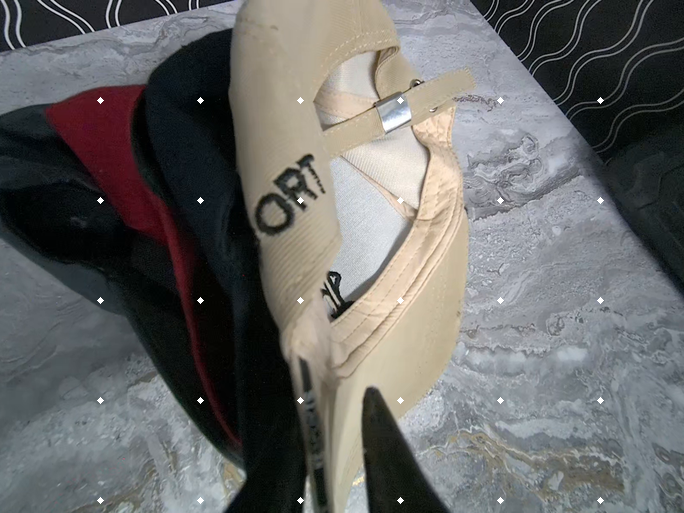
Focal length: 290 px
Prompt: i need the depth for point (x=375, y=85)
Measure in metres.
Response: approximately 0.180 meters

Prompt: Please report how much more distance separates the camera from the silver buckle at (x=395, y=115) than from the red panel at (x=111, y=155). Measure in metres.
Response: approximately 0.068 meters

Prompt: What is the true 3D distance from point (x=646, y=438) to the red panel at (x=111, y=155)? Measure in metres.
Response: approximately 0.425 meters

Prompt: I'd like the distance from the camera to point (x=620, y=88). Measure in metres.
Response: approximately 0.344 meters

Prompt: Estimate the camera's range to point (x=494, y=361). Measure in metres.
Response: approximately 0.247 meters

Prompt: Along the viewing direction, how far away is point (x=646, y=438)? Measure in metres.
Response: approximately 0.256 meters

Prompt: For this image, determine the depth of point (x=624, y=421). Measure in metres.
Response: approximately 0.256 meters

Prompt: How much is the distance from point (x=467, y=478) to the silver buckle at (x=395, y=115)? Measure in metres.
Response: approximately 0.247 meters

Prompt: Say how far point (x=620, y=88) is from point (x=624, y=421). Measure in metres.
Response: approximately 0.348 meters

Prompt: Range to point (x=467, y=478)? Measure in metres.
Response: approximately 0.218 meters

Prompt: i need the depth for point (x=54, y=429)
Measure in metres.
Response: approximately 0.175 meters

